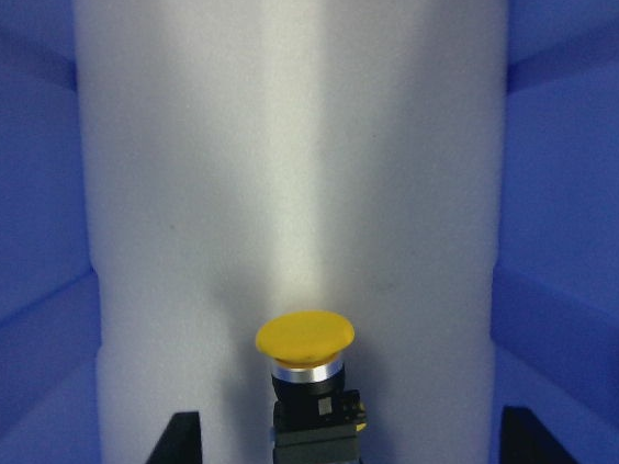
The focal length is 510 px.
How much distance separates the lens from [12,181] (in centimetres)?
18.7

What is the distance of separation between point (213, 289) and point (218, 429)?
0.069 meters

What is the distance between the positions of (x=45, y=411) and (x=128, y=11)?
0.174m

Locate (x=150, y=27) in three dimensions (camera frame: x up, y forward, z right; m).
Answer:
(0.091, 0.229, -0.071)

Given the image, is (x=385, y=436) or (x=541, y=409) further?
(x=385, y=436)

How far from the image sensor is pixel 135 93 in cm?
23.3

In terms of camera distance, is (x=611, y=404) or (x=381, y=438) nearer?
(x=611, y=404)

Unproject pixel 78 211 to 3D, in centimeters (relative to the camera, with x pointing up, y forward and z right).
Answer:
(0.9, 23.3, -10.5)

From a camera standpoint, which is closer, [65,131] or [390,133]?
[65,131]

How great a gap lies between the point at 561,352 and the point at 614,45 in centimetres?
11.7

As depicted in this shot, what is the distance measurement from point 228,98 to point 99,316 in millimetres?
121

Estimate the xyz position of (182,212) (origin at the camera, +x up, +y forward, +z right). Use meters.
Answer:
(0.009, 0.241, -0.060)

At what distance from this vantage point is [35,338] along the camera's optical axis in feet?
0.652

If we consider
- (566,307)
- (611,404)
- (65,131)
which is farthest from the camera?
(65,131)

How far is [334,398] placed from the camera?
0.208 metres

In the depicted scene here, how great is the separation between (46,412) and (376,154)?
0.182m

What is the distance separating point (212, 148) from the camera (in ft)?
0.785

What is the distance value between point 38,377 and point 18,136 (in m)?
0.094

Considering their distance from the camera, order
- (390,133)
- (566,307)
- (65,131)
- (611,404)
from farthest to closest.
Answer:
(390,133) → (65,131) → (566,307) → (611,404)

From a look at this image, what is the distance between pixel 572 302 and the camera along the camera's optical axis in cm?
19.9

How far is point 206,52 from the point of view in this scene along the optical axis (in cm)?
23.3

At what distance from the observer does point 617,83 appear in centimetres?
17.4

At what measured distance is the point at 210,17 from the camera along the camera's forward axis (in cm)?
23.1
